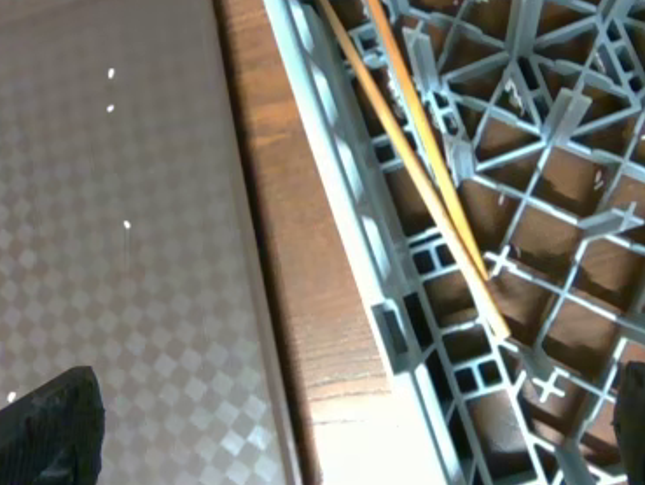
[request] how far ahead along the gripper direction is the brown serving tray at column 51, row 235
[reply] about 26.4 cm
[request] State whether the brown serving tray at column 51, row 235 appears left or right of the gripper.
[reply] left
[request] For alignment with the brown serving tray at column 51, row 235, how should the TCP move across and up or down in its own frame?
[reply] 21.2 cm to the left, 10.5 cm down
